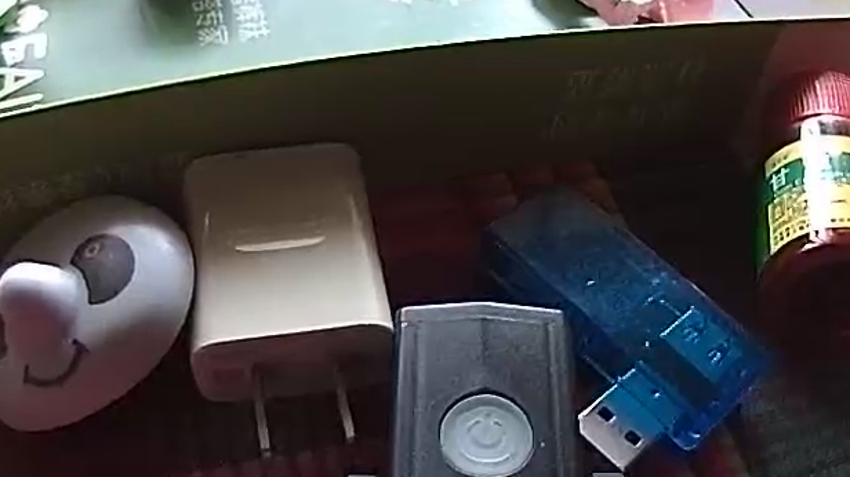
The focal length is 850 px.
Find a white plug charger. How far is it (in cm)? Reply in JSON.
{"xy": [284, 269], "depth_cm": 13.4}
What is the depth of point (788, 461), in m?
0.14
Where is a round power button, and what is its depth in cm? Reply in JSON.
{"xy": [486, 433], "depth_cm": 11.7}
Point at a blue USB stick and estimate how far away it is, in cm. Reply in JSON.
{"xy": [617, 310], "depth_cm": 14.5}
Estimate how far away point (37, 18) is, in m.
0.20
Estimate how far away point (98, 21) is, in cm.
19.6
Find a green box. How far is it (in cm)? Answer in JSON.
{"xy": [329, 116], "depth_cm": 14.9}
